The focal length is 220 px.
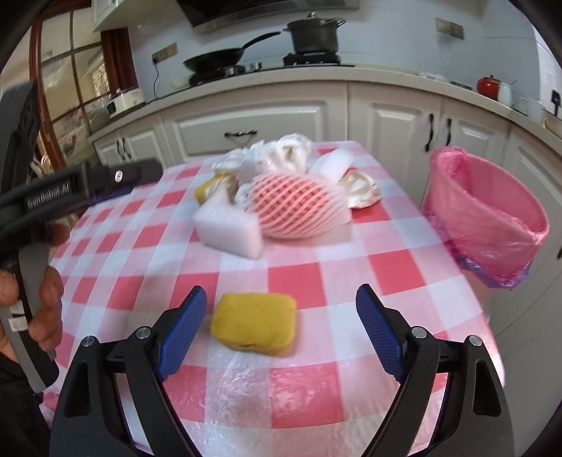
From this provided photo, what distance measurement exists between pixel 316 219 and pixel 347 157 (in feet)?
0.305

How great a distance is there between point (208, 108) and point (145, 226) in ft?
1.767

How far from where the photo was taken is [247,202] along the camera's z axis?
243 mm

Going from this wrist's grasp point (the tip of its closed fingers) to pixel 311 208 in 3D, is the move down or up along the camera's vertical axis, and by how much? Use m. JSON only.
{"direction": "up", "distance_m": 0.061}

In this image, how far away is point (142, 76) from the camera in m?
1.064

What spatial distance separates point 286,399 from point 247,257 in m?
0.163

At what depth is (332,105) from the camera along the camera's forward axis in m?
0.555

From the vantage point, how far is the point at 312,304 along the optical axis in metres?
0.201

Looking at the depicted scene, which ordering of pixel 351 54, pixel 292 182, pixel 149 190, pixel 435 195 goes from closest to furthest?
1. pixel 292 182
2. pixel 435 195
3. pixel 149 190
4. pixel 351 54

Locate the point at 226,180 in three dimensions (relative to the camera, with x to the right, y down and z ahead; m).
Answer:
(-0.082, -0.075, 0.301)

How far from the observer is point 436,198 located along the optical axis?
0.837 ft

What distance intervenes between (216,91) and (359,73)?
1.476 ft

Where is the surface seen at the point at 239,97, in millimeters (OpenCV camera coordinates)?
(-143, -444, 603)

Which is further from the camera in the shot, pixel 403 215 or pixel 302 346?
pixel 403 215

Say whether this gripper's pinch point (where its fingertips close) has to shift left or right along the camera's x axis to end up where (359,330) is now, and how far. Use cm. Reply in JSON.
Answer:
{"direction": "right", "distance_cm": 6.9}

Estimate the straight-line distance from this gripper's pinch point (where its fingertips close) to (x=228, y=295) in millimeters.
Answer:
75

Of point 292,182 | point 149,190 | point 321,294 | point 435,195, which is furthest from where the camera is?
point 149,190

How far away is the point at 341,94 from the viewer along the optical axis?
522 mm

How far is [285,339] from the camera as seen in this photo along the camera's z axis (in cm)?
15.0

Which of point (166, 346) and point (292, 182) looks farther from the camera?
point (292, 182)

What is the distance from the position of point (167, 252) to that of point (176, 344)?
237mm

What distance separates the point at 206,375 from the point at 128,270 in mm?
204

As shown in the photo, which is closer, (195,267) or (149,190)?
(195,267)

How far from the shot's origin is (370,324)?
0.095 meters

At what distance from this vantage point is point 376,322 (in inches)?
3.43

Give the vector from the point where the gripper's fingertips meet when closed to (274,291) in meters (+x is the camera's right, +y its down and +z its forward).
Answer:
(-0.010, 0.025, 0.088)

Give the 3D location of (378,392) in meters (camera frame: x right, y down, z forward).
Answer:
(0.078, 0.131, 0.128)
